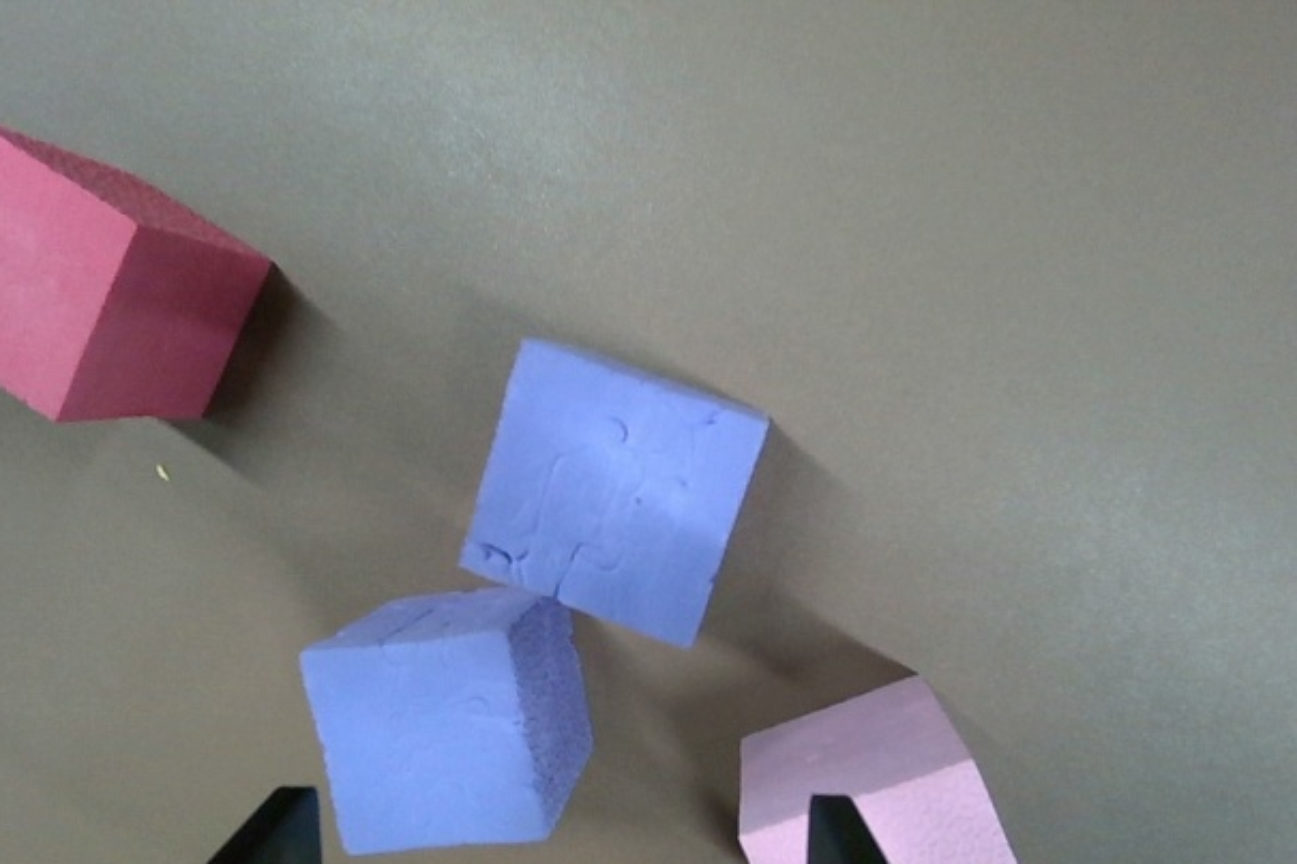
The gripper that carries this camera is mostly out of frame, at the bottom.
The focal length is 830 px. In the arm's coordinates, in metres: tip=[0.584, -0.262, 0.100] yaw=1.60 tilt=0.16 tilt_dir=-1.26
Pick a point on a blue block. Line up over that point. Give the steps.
Blue block: pixel (618, 472)
Where the gripper would land: (637, 672)
Offset right in the picture ≈ 0.005 m (measured in the arm's xy plane; from this camera angle, the point appears left of the landing spot)
Offset up in the picture ≈ 0.069 m
Picture right, in the arm's axes = (cos(yaw), sin(yaw)) = (cos(1.60), sin(1.60)) = (-0.029, 1.000)
Picture up, in the arm's axes = (-sin(yaw), cos(yaw)) = (-1.000, -0.029)
Move = offset right * picture right + offset up * picture up = 0.005 * (-0.029, 1.000) + 0.069 * (-1.000, -0.029) = (-0.069, 0.003) m
Target = tip + move = (0.584, -0.262) + (-0.069, 0.003) = (0.515, -0.259) m
Length of the move = sqrt((-0.069)^2 + 0.003^2) = 0.069 m
Lined up already (within 0.02 m)? 0.069 >= 0.02, so no
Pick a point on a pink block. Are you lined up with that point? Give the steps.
Pink block: pixel (80, 288)
Where the gripper would land: (637, 672)
Offset right in the picture ≈ -0.137 m
Offset up in the picture ≈ 0.118 m
Picture right, in the arm's axes = (cos(yaw), sin(yaw)) = (cos(1.60), sin(1.60)) = (-0.029, 1.000)
Picture up, in the arm's axes = (-sin(yaw), cos(yaw)) = (-1.000, -0.029)
Move = offset right * picture right + offset up * picture up = -0.137 * (-0.029, 1.000) + 0.118 * (-1.000, -0.029) = (-0.114, -0.140) m
Target = tip + move = (0.584, -0.262) + (-0.114, -0.140) = (0.470, -0.402) m
Length of the move = sqrt((-0.114)^2 + (-0.140)^2) = 0.181 m
Lined up (within 0.02 m)? 0.181 >= 0.02, so no
